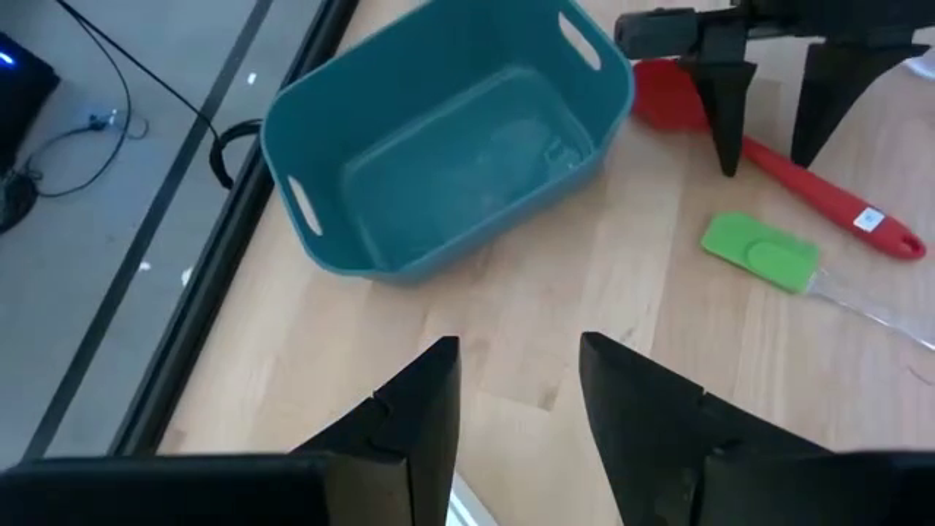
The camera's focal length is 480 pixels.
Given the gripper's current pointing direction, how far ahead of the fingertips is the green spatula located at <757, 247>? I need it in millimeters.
168 mm
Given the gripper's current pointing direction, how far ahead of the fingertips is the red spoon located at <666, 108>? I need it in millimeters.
234 mm
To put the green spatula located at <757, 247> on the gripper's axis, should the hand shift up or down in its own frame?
down
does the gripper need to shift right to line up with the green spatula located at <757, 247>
yes
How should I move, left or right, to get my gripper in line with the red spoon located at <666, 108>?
right
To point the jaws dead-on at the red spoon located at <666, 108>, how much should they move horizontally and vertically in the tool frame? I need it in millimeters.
right: 119 mm / up: 48 mm
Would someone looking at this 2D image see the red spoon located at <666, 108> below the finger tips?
no
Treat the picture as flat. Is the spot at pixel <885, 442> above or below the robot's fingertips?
below
